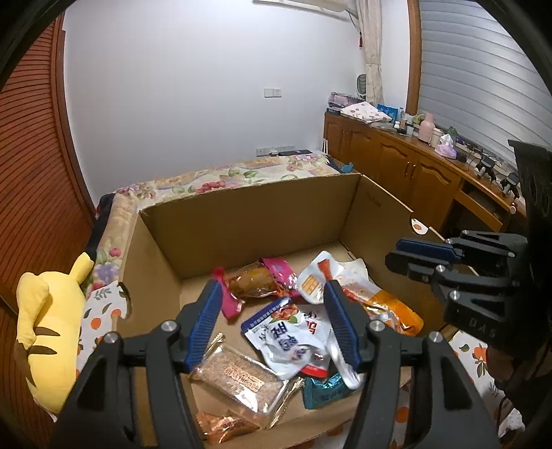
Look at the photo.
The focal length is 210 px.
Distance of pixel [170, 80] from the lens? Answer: roughly 128.9 cm
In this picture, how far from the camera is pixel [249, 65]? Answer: roughly 145.7 cm
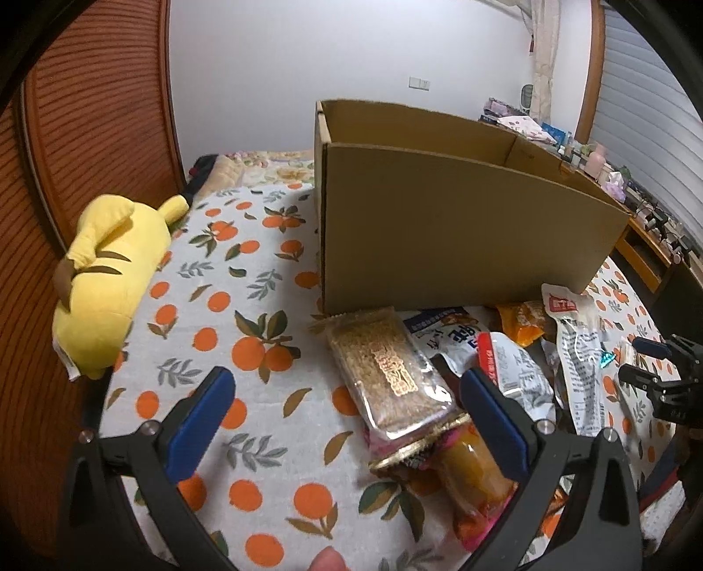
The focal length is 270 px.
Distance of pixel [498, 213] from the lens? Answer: roughly 14.3 cm
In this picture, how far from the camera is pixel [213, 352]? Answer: roughly 17.0 cm
